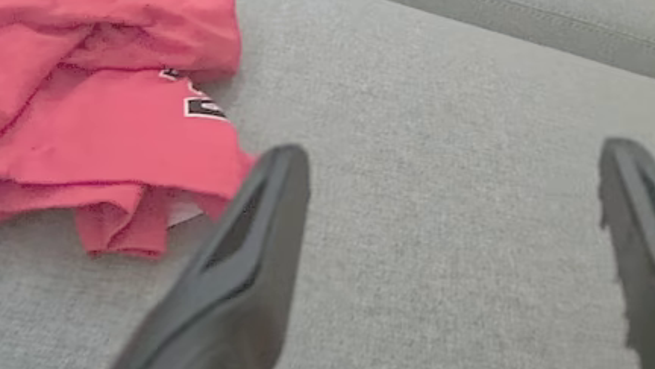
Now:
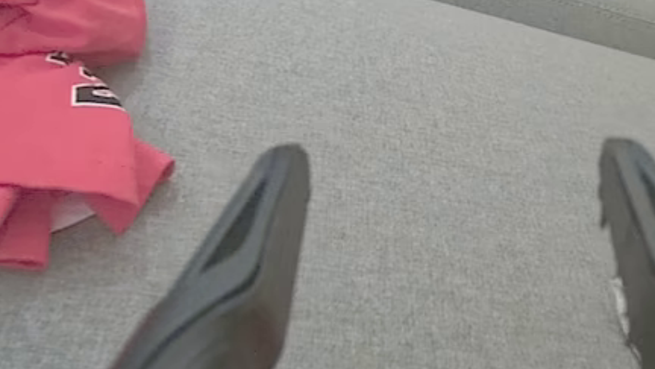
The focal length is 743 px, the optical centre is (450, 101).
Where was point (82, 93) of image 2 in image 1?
[193, 105]
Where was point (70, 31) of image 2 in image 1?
[181, 50]
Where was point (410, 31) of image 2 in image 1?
[473, 59]
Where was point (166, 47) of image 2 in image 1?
[255, 67]
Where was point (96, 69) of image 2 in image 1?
[200, 84]
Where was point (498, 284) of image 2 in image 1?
[559, 295]
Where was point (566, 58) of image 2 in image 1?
[619, 89]
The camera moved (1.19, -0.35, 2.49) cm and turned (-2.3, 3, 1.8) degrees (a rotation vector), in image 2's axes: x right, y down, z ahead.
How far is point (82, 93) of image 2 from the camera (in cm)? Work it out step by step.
Match in image 1: (193, 105)
Lens distortion: small
Corrected for the turn = (193, 105) rotated by (2.3, -3, -1.8) degrees = (148, 84)
Parallax in x = 148 - 82 = 66 px
Pixels from centre = 148 - 450 = -302 px
Depth = (focal length · move right - pixels from centre · move ahead) / parallax = (743 · 1.19 - (-302) · 2.49) / 66 = (884.17 - (-751.98)) / 66 = 1636.15 / 66 = 24.8 cm
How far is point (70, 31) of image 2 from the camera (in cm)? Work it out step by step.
Match in image 1: (181, 50)
Lens distortion: small
Corrected for the turn = (181, 50) rotated by (2.3, -3, -1.8) degrees = (133, 28)
Parallax in x = 133 - 70 = 63 px
Pixels from centre = 133 - 450 = -317 px
Depth = (focal length · move right - pixels from centre · move ahead) / parallax = (743 · 1.19 - (-317) · 2.49) / 63 = (884.17 - (-789.33)) / 63 = 1673.5 / 63 = 26.6 cm
